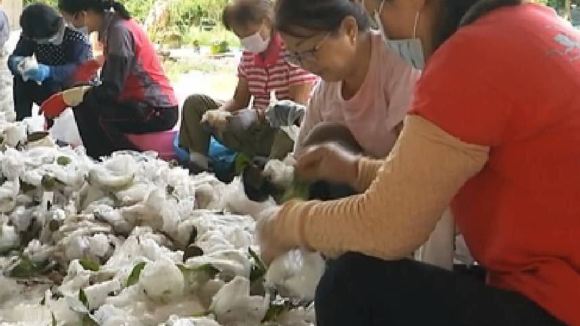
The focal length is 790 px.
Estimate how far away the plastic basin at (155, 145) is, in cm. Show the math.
Opposite edges: (128, 136), (175, 136)
Actual size ≈ 22.4 cm
Apparent size = 175 − 128 = 47 px
Depth = focal length × actual size / apparent size = 790 × 22.4 / 47 = 376.5 cm
